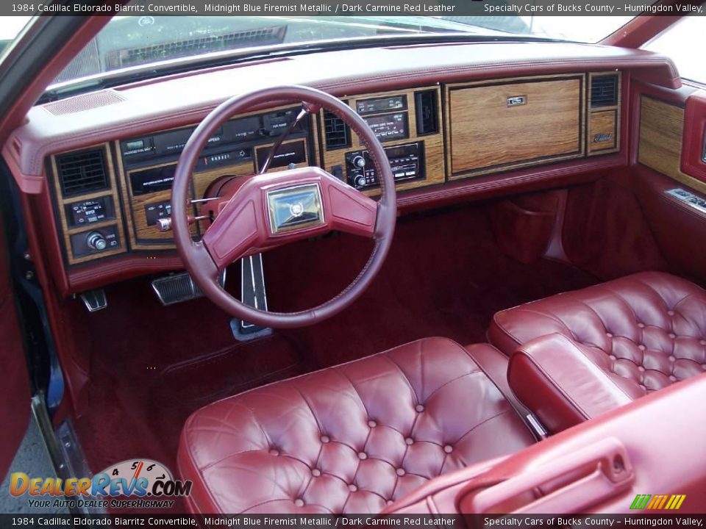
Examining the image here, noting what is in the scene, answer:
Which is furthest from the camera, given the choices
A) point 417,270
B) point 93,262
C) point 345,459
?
point 417,270

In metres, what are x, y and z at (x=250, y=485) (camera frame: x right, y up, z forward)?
(-0.20, -0.43, 1.42)

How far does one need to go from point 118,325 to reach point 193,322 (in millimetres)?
249

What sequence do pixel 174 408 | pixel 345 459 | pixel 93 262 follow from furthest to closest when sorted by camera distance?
pixel 174 408 > pixel 93 262 > pixel 345 459

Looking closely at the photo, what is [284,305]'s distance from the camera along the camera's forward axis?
8.79 feet

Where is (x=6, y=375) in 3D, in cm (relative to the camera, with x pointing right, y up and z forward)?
(-90, -29, 188)

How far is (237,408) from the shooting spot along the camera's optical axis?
1602 mm

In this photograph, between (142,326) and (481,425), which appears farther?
(142,326)

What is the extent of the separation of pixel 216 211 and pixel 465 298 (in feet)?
4.42

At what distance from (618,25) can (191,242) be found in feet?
5.68

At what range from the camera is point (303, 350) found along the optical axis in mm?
2559

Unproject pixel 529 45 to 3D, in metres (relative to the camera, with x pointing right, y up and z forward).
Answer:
(0.58, 0.72, 2.38)

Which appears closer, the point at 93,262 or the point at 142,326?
the point at 93,262

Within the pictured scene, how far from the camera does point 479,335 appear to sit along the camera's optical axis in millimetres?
2668

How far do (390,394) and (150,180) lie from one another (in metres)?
0.82

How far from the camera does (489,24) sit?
8.37ft

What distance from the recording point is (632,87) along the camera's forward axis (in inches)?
95.3

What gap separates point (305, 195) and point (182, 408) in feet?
3.37

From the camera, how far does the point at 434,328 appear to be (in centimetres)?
269

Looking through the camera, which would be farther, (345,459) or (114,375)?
(114,375)

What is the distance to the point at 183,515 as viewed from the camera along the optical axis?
6.40 feet

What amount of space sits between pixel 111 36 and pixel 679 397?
1595mm

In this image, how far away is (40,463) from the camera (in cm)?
207
